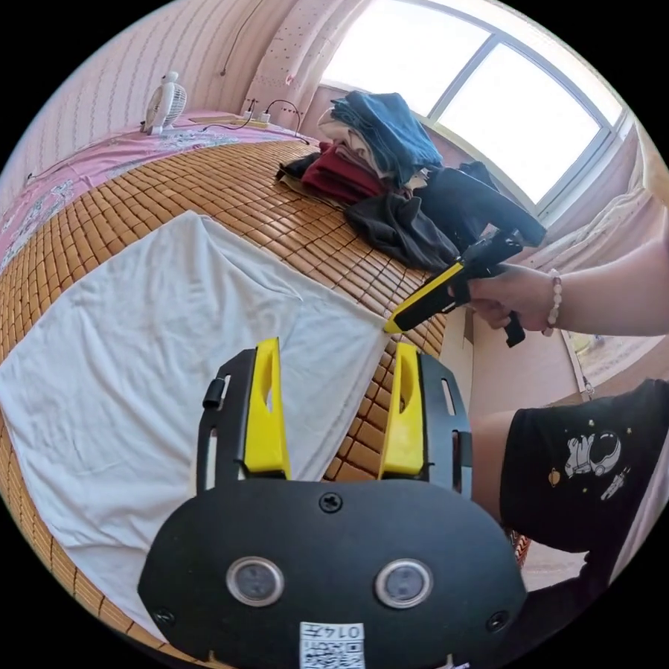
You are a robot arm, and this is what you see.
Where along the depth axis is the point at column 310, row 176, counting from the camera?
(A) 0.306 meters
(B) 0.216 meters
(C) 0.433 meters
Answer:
(C) 0.433 meters
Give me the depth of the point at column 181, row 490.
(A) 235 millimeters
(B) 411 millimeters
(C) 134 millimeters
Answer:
(C) 134 millimeters
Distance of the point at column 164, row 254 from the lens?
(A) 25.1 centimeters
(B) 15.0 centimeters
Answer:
(A) 25.1 centimeters
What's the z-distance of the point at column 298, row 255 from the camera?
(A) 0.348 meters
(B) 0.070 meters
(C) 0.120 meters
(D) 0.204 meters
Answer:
(A) 0.348 meters
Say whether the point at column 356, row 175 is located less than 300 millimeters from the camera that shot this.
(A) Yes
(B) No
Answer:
(B) No
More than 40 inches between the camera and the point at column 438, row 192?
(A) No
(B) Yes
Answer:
(A) No
